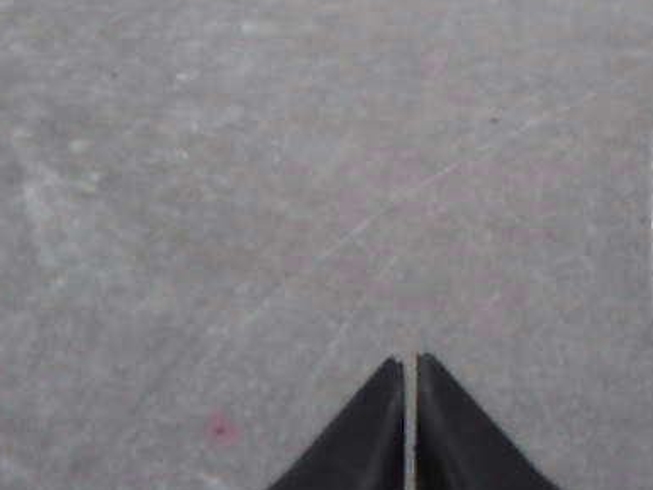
Find the real distance, not the image one, between the surface at x=229, y=446 and the surface at x=363, y=80. I need it in cm. No need to be exact.
28 cm
Find which of the surface at x=363, y=80 and the surface at x=122, y=395 lies farther from the camera.
The surface at x=363, y=80
So how far away from us is the surface at x=591, y=231 in this picture? I need it in cm. No need to be exact.
36 cm
Distance of the surface at x=90, y=363 from the lens? I need it in cm. No need to be exact.
28 cm
ok so the surface at x=229, y=446 and the surface at x=433, y=309, which one is further away from the camera in this shot
The surface at x=433, y=309
